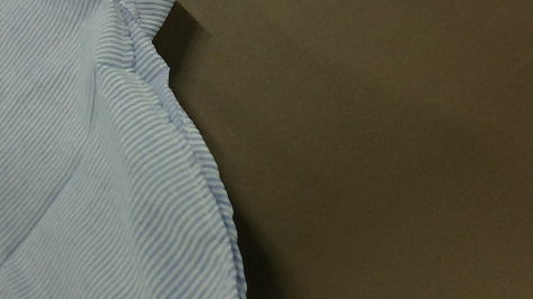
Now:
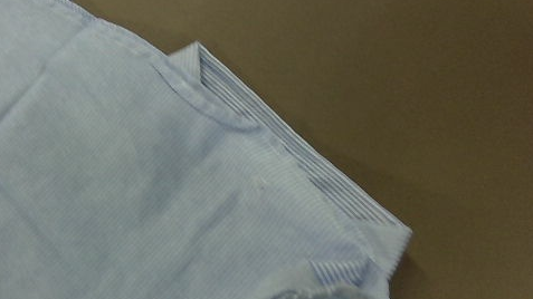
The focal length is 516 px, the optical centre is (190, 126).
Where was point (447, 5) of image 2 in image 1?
out of view
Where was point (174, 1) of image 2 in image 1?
out of view
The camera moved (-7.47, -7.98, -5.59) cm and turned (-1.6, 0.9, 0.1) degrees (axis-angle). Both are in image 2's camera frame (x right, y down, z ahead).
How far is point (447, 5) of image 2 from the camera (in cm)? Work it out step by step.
In image 1: out of view, so can't triangulate
Depth by eye: about 30.4 cm
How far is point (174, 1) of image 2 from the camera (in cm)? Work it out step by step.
In image 1: out of view, so can't triangulate
Depth by eye: about 33.3 cm
